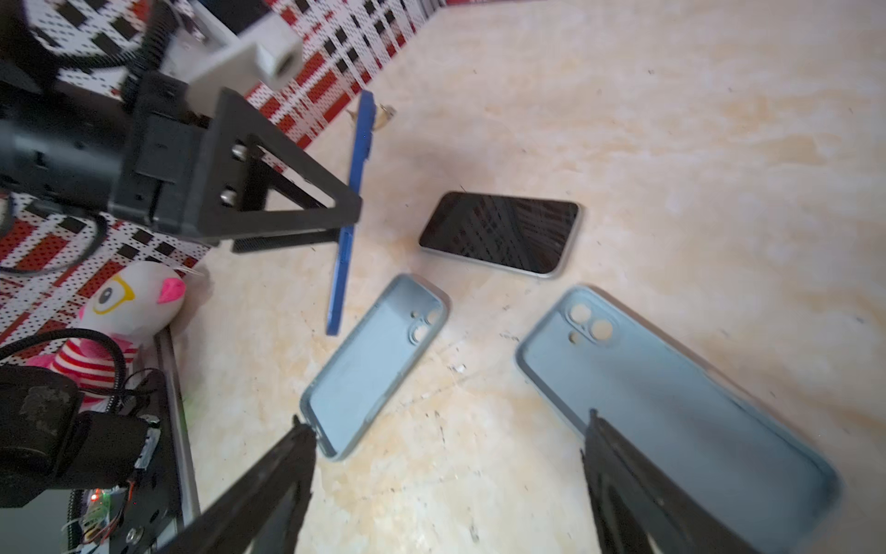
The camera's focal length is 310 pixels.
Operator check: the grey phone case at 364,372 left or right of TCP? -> left
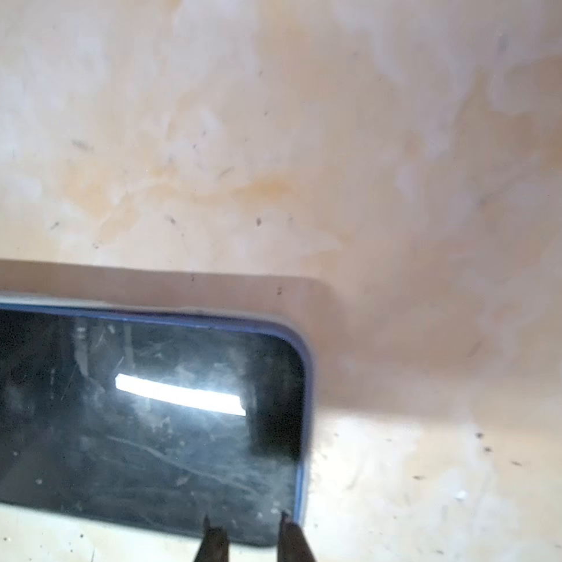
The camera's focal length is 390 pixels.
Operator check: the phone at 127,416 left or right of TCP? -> left
